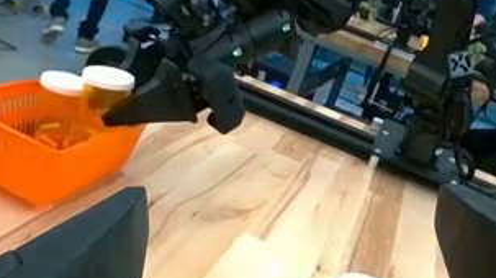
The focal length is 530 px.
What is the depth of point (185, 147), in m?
0.603
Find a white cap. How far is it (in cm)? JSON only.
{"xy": [105, 77], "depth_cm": 45.7}
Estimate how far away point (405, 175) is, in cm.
74.1
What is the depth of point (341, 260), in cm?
47.8
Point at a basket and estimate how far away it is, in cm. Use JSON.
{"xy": [4, 128], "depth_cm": 37.3}
